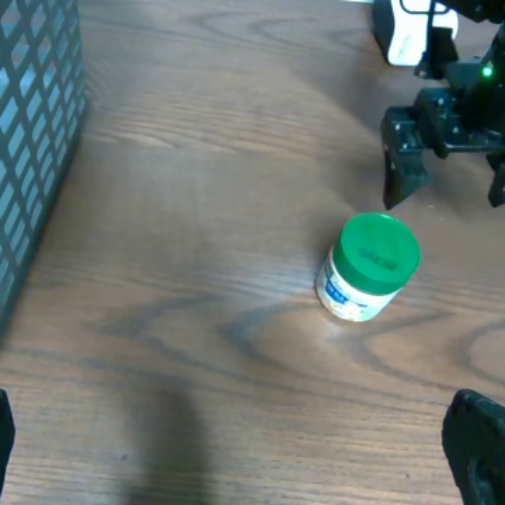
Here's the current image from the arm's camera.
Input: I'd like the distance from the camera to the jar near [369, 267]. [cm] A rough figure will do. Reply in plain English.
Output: From the viewpoint of this photo, the jar near [369, 267] is 35 centimeters away.
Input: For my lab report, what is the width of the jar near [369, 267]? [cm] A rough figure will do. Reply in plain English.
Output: The true width of the jar near [369, 267] is 6 centimeters.
